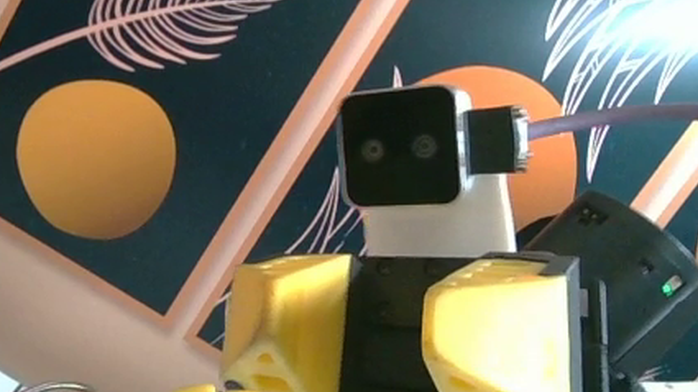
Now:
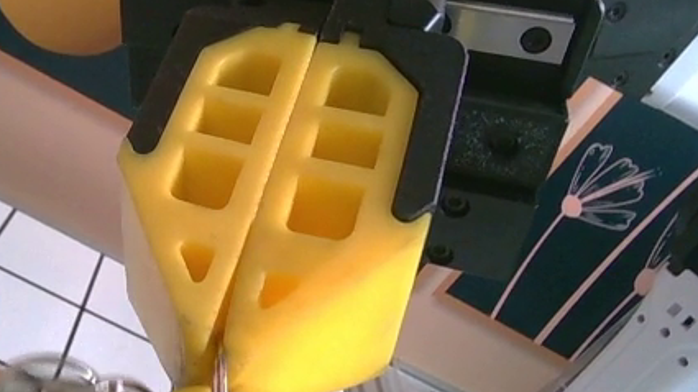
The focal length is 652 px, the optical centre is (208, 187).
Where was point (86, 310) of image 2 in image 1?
out of view
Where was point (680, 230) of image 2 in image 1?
moved
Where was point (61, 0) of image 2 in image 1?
[84, 189]
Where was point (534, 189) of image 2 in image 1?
moved
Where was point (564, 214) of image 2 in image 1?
out of view
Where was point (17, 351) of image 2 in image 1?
out of view
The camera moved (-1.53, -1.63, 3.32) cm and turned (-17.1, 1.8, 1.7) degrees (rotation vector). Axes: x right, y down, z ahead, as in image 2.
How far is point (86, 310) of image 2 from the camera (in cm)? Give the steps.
Match in image 1: out of view, so can't triangulate
Depth by eye ≈ 59.3 cm
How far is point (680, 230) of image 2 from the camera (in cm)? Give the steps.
Match in image 1: it moved, so can't triangulate
Depth by eye ≈ 39.0 cm
